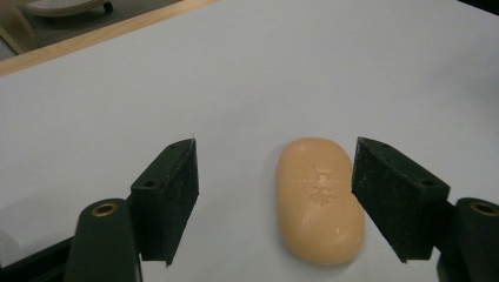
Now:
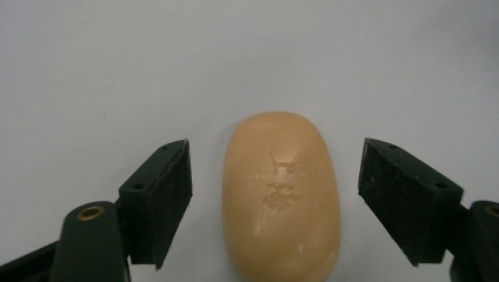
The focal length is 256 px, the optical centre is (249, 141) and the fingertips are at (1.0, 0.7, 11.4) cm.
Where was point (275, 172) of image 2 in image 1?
[317, 179]
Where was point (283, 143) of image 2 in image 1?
[322, 159]
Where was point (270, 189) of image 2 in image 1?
[314, 190]
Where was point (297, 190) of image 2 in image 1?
[333, 192]
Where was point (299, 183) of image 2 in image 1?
[335, 187]
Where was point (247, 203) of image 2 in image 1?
[298, 199]
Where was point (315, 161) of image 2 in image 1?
[345, 173]
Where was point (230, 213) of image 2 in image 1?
[284, 205]
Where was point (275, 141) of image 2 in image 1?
[316, 157]
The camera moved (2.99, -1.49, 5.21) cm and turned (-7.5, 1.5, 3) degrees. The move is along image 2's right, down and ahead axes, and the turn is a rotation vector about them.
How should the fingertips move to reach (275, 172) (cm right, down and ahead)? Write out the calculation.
Match in image 1: (317, 179)
Lens distortion: small
Corrected for the turn = (317, 179) rotated by (7.5, -1.5, -3) degrees = (310, 142)
Shift in x = 310 − 275 = 35 px
Pixels from centre = 310 − 249 = 61 px
Depth = (focal length × move right − pixels from centre × move ahead) / shift = (256 × 2.99 − 61 × 5.21) / 35 = (765.44 − 317.81) / 35 = 447.63 / 35 = 12.8 cm
Right of the camera = (x − centre x) × depth / focal length = (275 − 249) × 12.8 / 256 = 1.3 cm
Down from the camera = (y − centre y) × depth / focal length = (172 − 141) × 12.8 / 256 = 1.6 cm
Offset = (right, down, depth) − fingertips = (1.3, 1.6, 12.8) − (1.0, 0.7, 11.4) = (0.3, 0.9, 1.4) cm
Between the fingers? maybe
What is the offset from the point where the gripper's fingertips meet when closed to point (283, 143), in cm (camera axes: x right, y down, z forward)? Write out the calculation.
Match in image 1: (322, 159)
Lens distortion: small
Corrected for the turn = (322, 159) rotated by (7.5, -1.5, -3) degrees = (315, 122)
Shift in x = 315 − 283 = 32 px
Pixels from centre = 315 − 249 = 66 px
Depth = (focal length × move right − pixels from centre × move ahead) / shift = (256 × 2.99 − 66 × 5.21) / 32 = (765.44 − 343.86) / 32 = 421.58 / 32 = 13.2 cm
Right of the camera = (x − centre x) × depth / focal length = (283 − 249) × 13.2 / 256 = 1.8 cm
Down from the camera = (y − centre y) × depth / focal length = (143 − 141) × 13.2 / 256 = 0.1 cm
Offset = (right, down, depth) − fingertips = (1.8, 0.1, 13.2) − (1.0, 0.7, 11.4) = (0.8, -0.6, 1.8) cm
Between the fingers? no
